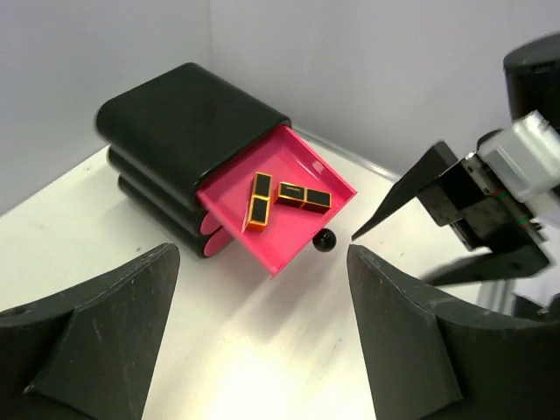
> What is the depth gap between the gripper fingertips and the tubes located at (259, 199), along the approach direction only?
0.21 m
> For alignment with the tubes located at (259, 199), would you move the gripper left or right?
Left
